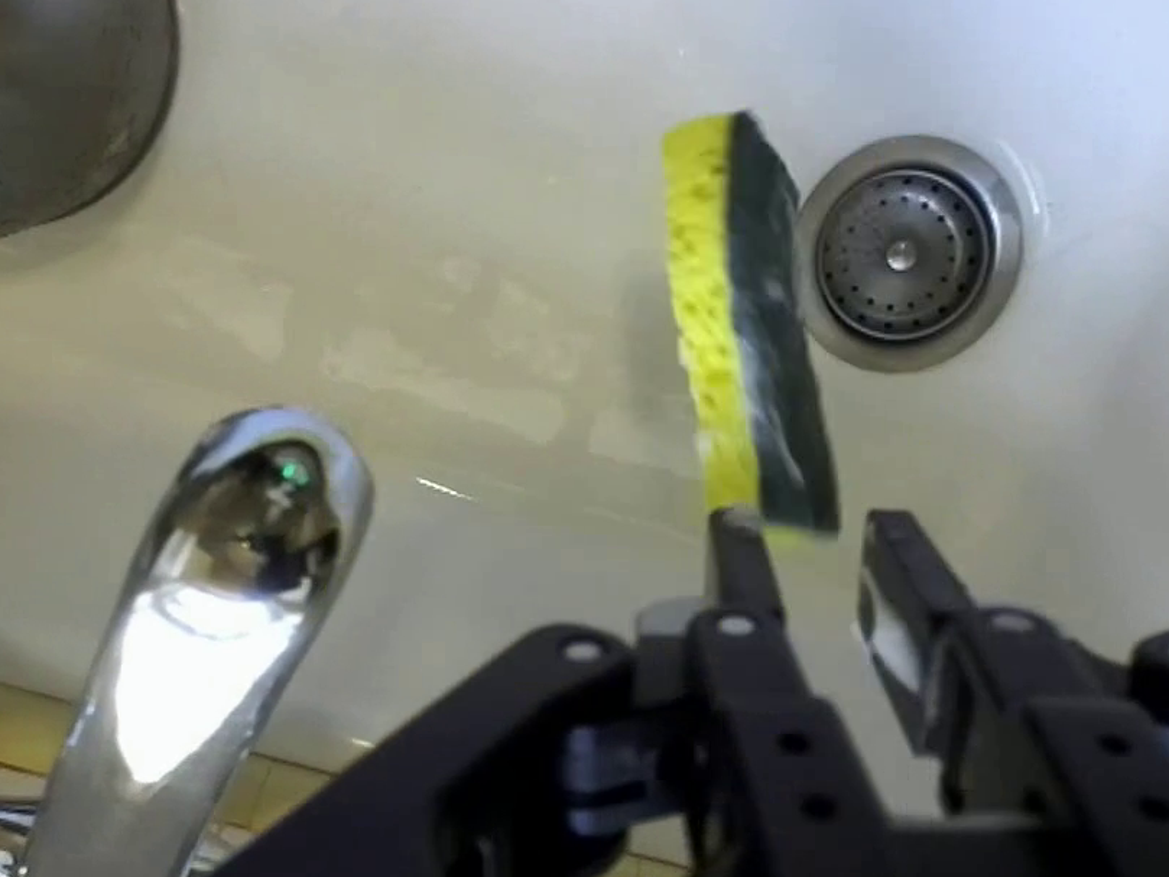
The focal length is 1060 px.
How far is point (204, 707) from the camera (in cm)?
16.0
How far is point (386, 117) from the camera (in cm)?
48.1
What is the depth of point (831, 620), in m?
0.556
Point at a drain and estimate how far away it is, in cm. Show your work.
Location: (905, 234)
Edges: (908, 137), (908, 369)
Apparent size = 369 − 137 = 232 px
True size ≈ 11.0 cm
Depth = focal length × true size ÷ apparent size = 1060 × 11.0 ÷ 232 = 50.3 cm
